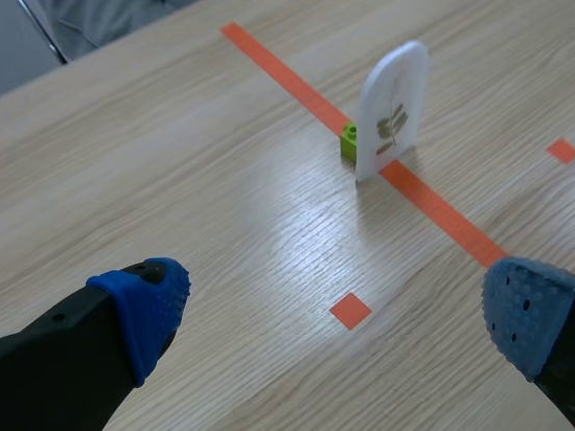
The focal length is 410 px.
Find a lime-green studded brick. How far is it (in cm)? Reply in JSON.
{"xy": [347, 140], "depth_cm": 32.1}
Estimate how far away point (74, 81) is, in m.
0.407
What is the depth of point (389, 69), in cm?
24.7
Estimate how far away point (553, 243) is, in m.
0.284
